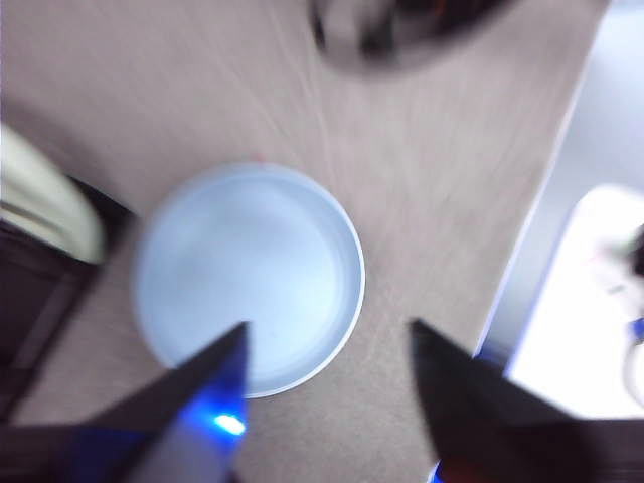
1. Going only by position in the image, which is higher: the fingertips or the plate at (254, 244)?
the plate at (254, 244)
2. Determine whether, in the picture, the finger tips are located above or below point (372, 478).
above
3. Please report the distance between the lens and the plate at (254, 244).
0.418 m
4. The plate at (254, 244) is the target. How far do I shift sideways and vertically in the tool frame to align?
left 0.070 m / down 0.077 m
